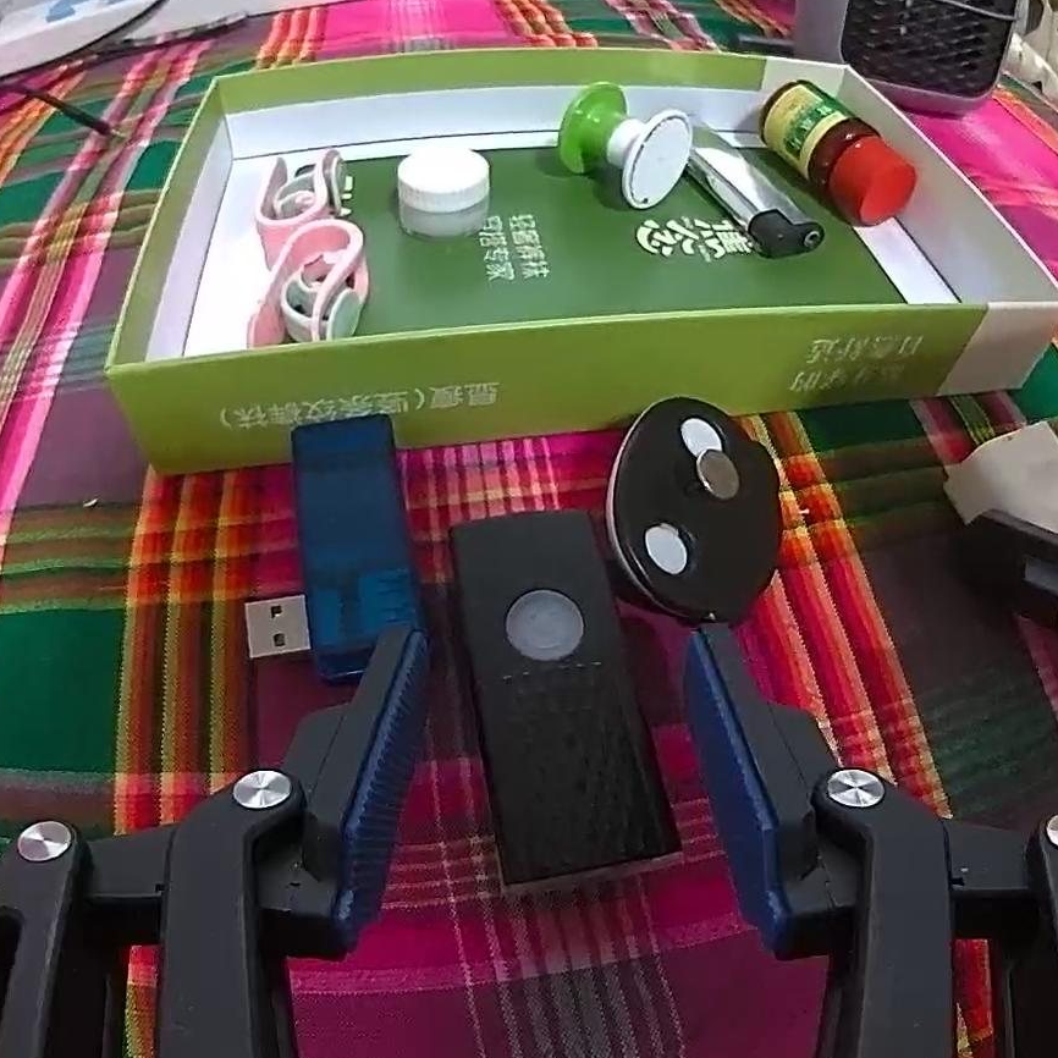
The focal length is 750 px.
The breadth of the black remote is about 0.025 meters.
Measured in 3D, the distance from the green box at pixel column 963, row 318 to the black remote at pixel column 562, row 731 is 0.137 meters.
